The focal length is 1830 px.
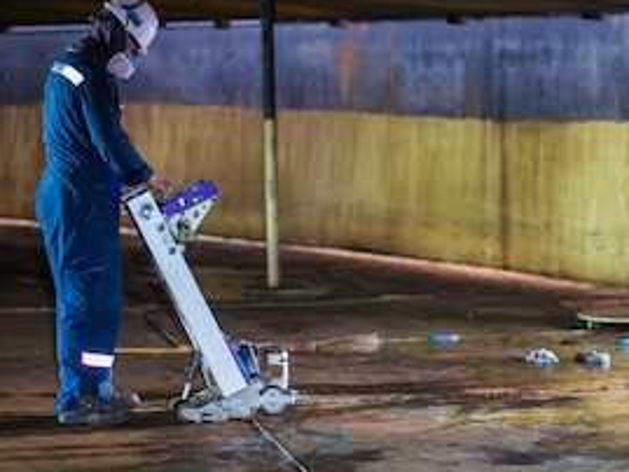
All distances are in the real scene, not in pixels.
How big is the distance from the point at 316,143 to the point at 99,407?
820 cm

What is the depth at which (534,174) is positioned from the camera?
45.4 ft

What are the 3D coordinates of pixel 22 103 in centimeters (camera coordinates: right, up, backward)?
(-303, 137, -1924)

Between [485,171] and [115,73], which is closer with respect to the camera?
[115,73]

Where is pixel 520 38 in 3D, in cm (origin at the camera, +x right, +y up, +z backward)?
(158, 152, -1401)

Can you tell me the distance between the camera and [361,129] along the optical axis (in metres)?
15.7

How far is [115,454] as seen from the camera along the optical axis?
7566 millimetres

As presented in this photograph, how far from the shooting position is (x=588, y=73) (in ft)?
43.5

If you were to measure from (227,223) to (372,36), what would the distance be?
2587 millimetres

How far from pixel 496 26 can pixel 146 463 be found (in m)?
7.62

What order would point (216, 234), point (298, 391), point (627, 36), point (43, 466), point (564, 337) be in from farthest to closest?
point (216, 234)
point (627, 36)
point (564, 337)
point (298, 391)
point (43, 466)

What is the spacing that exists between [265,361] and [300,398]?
1.31 m

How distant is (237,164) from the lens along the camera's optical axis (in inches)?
670

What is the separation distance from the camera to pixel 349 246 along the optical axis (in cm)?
1584

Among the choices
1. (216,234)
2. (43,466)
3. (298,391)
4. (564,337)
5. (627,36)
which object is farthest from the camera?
(216,234)

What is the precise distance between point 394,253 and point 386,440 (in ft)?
25.2

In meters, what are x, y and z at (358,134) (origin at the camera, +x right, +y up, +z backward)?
(0.38, 0.87, -15.70)

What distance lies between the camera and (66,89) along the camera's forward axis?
26.4 feet

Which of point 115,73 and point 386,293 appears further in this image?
point 386,293

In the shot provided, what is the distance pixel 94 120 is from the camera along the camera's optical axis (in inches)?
313

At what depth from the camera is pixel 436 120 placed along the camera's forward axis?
1491 centimetres

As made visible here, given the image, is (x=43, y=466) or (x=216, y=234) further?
(x=216, y=234)

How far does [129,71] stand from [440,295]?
5.08 m
